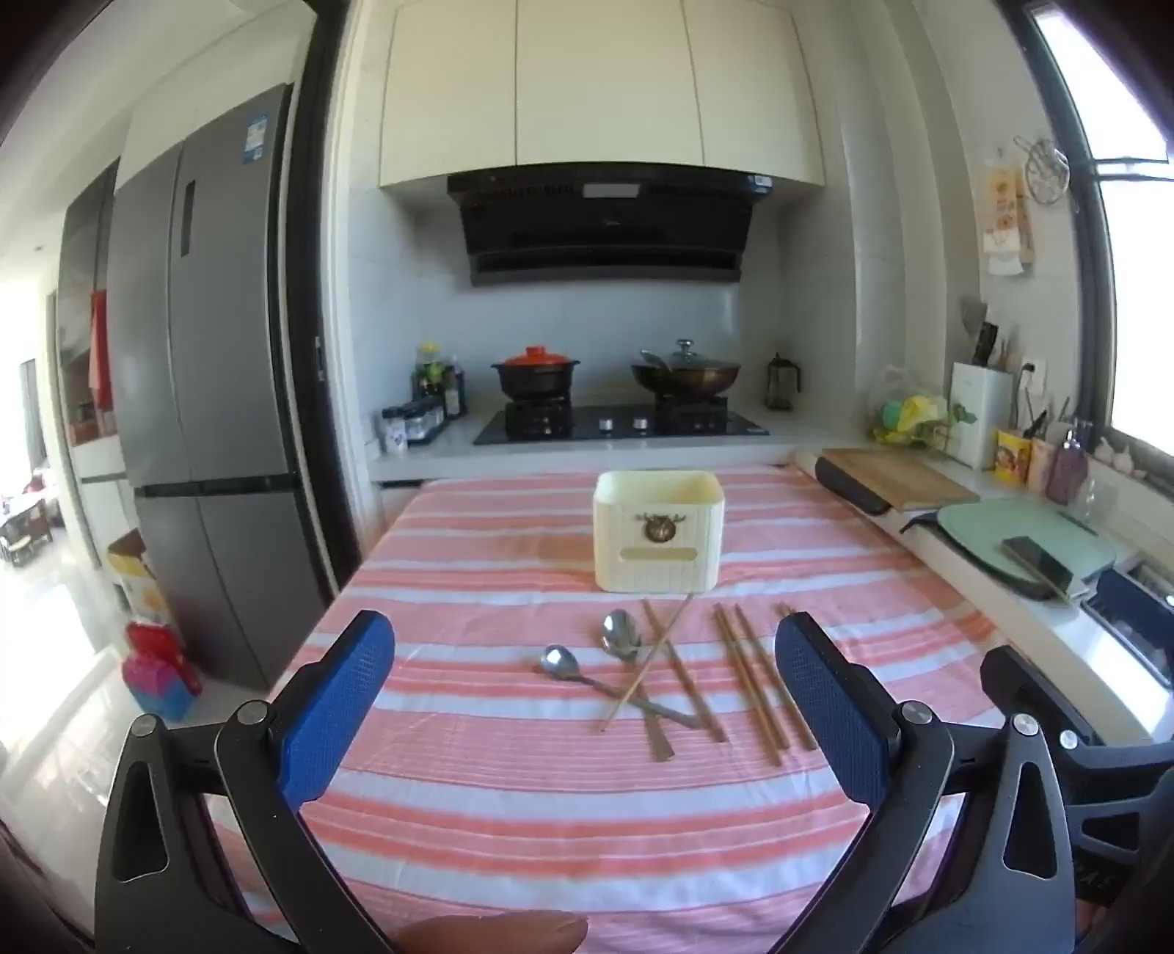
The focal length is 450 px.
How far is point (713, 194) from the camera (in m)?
1.07
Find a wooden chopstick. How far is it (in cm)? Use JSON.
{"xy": [666, 630], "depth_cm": 48.9}
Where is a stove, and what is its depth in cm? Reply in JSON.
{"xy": [527, 422], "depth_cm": 121.6}
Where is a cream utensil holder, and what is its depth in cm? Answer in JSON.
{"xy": [658, 521], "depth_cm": 53.3}
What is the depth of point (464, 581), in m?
0.60
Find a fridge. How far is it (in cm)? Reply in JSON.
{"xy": [238, 558], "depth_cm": 101.5}
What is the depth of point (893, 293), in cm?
95.8
